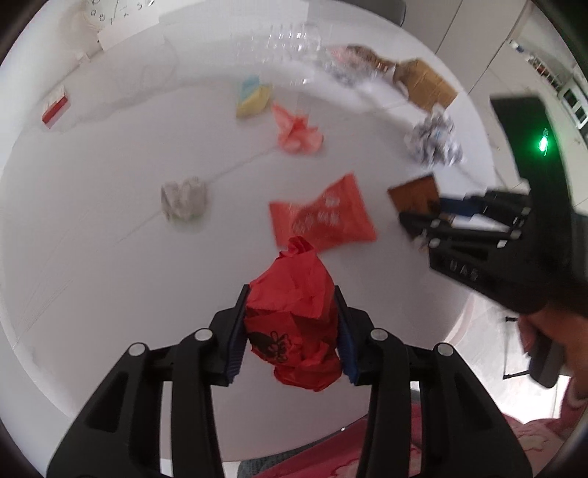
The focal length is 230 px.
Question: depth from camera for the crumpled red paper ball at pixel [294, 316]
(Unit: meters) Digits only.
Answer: 0.084

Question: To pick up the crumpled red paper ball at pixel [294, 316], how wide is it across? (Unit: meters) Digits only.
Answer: 0.039

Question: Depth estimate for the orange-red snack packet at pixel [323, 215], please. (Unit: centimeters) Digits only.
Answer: 15.5

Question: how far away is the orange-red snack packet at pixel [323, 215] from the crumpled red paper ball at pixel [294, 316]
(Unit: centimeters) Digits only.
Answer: 8.7

